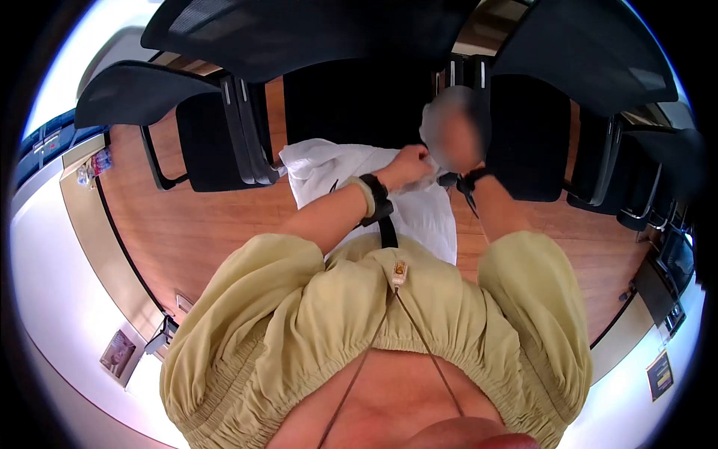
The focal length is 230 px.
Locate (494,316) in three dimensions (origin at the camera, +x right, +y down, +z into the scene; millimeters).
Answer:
(125, 78, 176)

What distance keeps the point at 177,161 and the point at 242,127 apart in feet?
4.136

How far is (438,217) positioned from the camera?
624 mm

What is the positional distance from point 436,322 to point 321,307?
0.329 ft

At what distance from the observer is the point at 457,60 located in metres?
0.366

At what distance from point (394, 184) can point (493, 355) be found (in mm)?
308

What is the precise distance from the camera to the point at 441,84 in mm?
420

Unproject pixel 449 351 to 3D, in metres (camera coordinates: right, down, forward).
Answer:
(0.073, 0.098, 0.160)

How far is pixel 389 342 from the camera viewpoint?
0.173 m

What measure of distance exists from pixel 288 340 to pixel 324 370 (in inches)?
1.41

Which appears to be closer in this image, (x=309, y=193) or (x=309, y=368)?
(x=309, y=368)

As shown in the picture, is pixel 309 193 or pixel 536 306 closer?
pixel 536 306

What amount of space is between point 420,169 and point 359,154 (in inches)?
12.60

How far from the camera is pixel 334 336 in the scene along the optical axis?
0.166 m

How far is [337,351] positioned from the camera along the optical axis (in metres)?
0.158

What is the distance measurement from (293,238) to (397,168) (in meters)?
0.222

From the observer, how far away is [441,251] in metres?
0.532

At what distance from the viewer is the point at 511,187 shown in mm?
599

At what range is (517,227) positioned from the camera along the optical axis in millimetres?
300

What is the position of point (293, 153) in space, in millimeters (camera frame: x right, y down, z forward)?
(-220, -260, 708)
